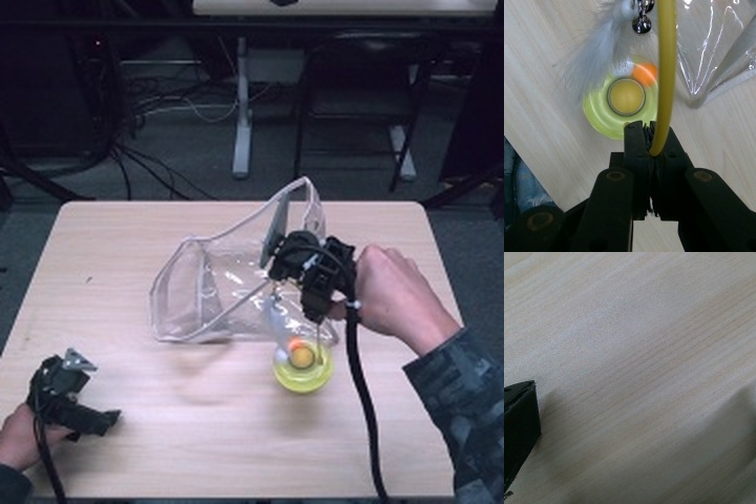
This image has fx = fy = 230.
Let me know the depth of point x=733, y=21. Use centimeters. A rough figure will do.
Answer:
31 cm
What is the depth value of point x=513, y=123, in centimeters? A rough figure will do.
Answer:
30 cm
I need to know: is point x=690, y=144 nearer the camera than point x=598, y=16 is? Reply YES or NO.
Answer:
NO
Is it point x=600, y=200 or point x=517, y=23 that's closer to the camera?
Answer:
point x=600, y=200
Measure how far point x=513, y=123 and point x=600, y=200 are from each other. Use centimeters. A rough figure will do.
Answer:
28 cm
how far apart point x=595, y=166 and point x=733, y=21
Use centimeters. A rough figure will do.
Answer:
28 cm
